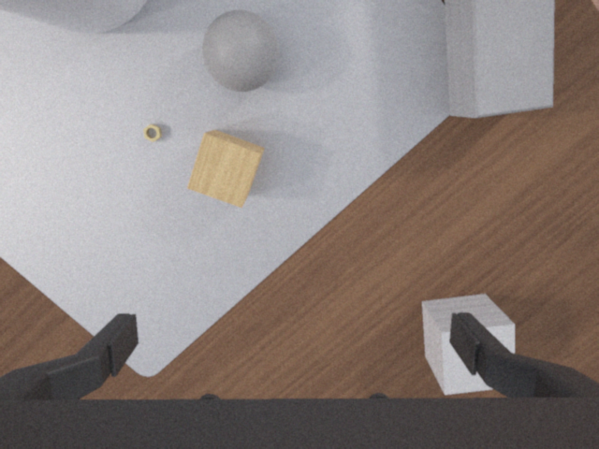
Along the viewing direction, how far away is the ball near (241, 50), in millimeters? Depth: 230 millimeters.
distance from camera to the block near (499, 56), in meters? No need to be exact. Somewhere near 0.23 meters.
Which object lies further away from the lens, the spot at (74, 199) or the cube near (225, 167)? Probably the spot at (74, 199).
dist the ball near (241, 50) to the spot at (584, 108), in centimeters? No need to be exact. Approximately 22 centimeters.
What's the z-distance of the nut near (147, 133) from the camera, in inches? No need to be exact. It's roughly 11 inches from the lens.
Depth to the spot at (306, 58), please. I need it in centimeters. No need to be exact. The spot at (306, 58) sits about 27 centimeters away.
